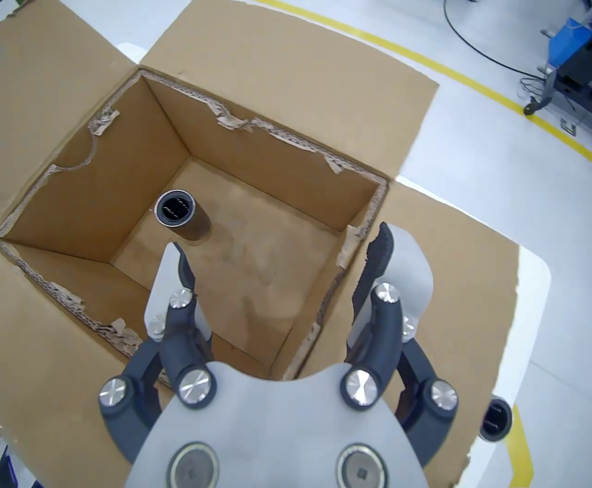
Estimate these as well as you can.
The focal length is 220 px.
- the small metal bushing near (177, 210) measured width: 1.8in
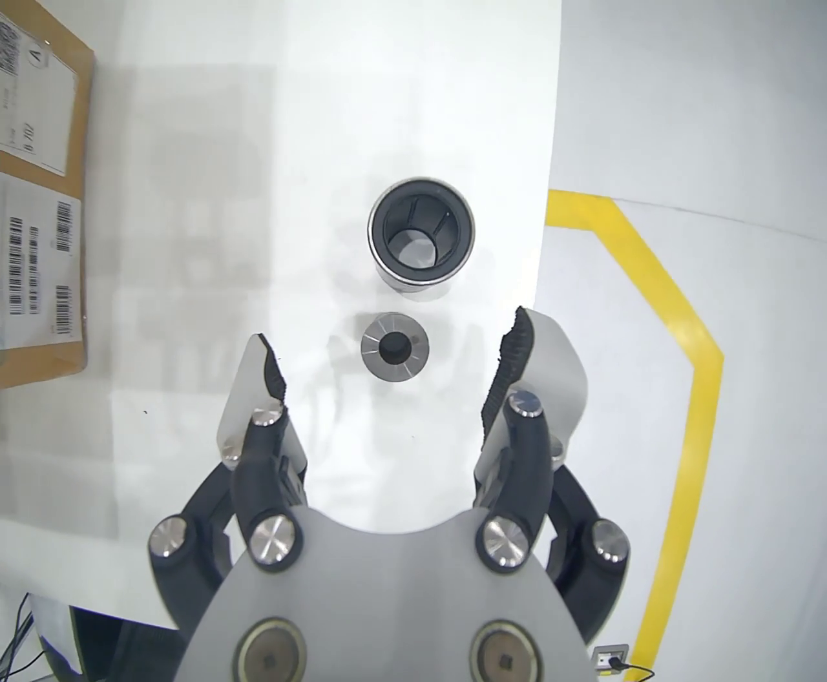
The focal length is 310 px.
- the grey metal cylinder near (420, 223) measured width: 2.0in
